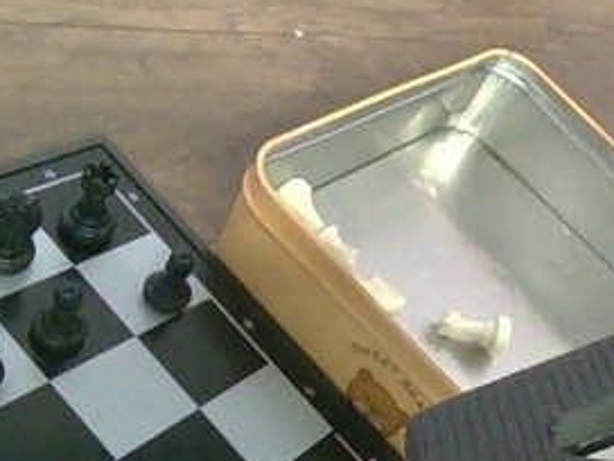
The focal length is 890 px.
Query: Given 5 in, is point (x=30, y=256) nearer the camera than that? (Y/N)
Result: N
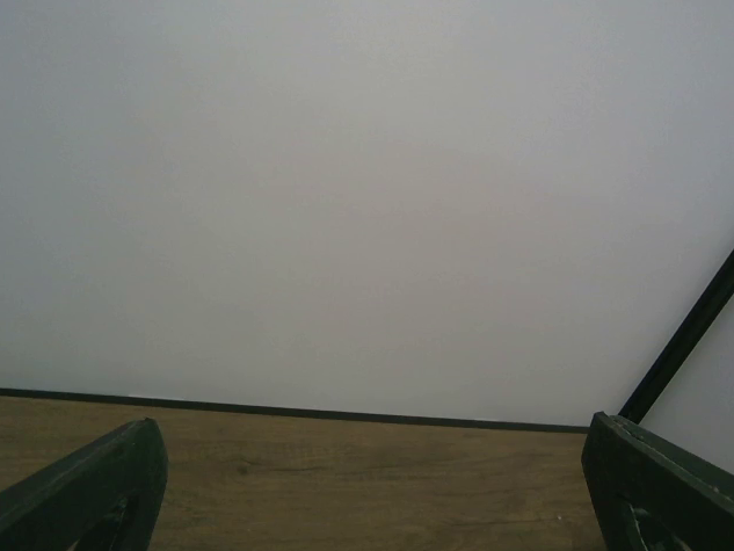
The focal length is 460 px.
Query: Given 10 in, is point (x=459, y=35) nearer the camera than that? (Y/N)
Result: N
